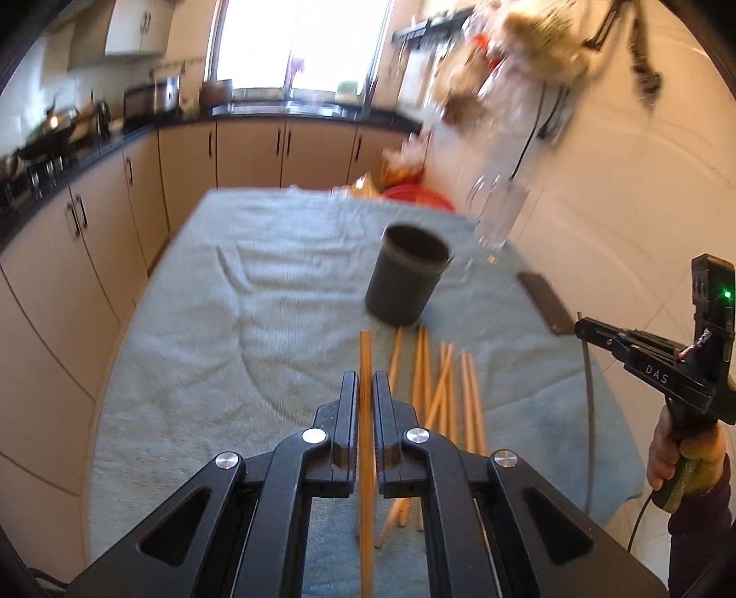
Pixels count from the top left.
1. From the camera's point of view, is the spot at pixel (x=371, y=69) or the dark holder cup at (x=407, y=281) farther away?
Of the dark holder cup at (x=407, y=281) and the spot at pixel (x=371, y=69), the camera is farther from the spot at pixel (x=371, y=69).
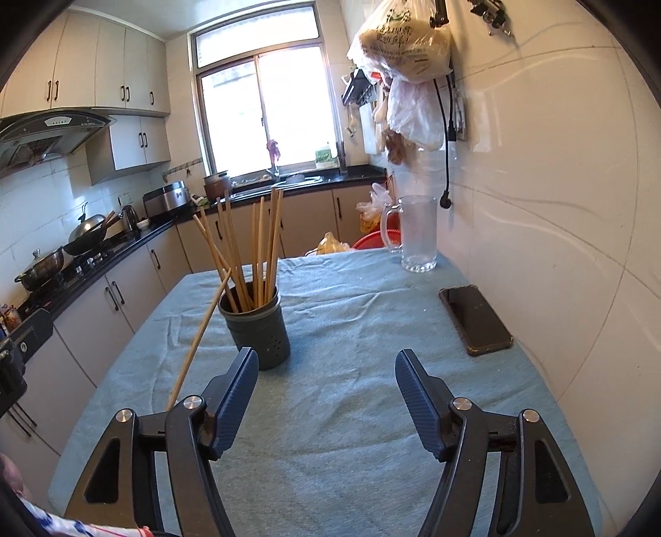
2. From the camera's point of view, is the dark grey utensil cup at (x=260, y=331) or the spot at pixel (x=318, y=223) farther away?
Of the spot at pixel (x=318, y=223) and the dark grey utensil cup at (x=260, y=331), the camera is farther from the spot at pixel (x=318, y=223).
